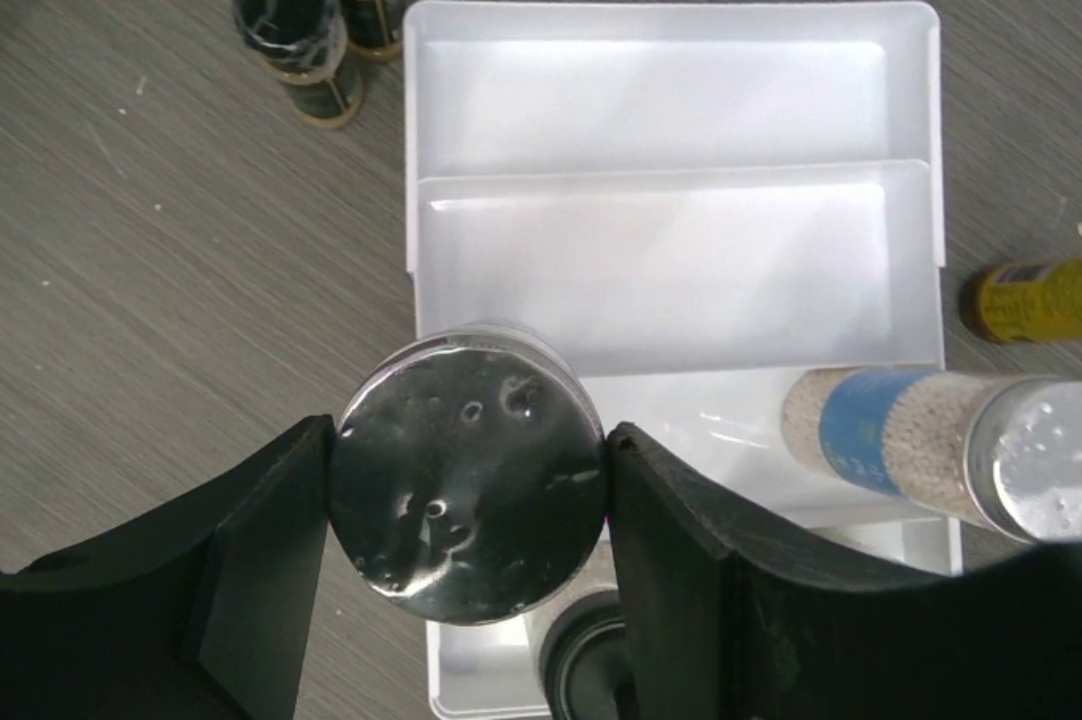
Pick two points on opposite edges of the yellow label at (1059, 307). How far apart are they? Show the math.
True size ≈ 3.9 cm
Edge pixels: (1057, 260), (1062, 341)
Size in pixels = sqrt((1062 - 1057)^2 + (341 - 260)^2) = 81 px
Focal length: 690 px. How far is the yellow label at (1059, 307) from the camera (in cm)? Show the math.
Depth = focal length * true size / size in pixels = 690 * 3.9 / 81 = 33.2 cm
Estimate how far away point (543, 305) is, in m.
0.372
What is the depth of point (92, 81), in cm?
37.0
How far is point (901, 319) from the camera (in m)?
0.368
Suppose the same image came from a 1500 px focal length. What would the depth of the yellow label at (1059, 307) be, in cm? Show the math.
Depth = focal length * true size / size in pixels = 1500 * 3.9 / 81 = 72.2 cm
